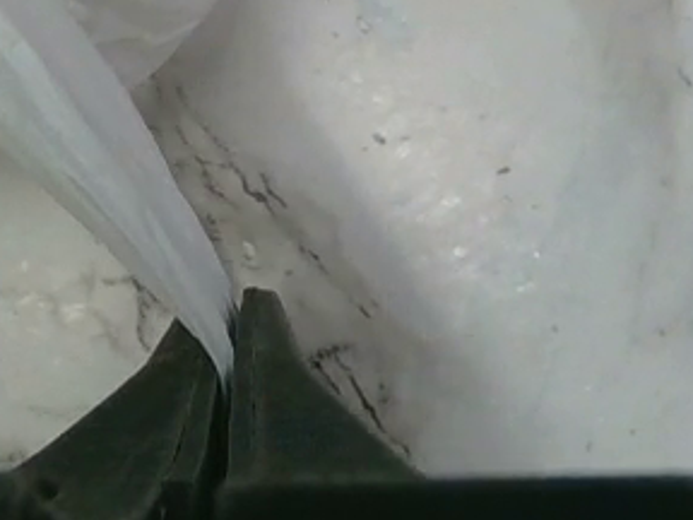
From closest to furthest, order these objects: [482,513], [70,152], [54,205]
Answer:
[482,513], [70,152], [54,205]

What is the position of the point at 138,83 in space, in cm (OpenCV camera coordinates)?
(-3.7, -3.1, 16.4)

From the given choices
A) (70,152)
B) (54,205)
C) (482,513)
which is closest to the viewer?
(482,513)

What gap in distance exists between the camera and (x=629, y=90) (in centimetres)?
17.8

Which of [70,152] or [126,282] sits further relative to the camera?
[126,282]

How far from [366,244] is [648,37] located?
0.213ft

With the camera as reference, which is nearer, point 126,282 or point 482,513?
point 482,513

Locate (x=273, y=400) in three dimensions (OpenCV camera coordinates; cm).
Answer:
(-0.8, 1.4, 9.9)

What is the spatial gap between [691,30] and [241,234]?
0.092m

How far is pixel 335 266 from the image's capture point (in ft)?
0.589

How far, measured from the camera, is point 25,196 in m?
0.171

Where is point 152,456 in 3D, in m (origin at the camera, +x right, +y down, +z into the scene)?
(-0.017, 0.017, 0.084)

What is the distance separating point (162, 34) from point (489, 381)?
0.296ft

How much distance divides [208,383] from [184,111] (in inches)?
3.10

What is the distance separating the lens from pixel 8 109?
0.130 meters

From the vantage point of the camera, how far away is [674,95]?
179mm

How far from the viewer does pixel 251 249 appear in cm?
17.7

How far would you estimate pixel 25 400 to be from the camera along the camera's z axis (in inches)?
7.04

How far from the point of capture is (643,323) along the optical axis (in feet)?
0.616

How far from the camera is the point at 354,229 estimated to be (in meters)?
0.179

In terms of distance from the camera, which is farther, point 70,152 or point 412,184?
point 412,184

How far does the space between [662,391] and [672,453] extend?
0.52 inches

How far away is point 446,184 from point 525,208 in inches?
0.63
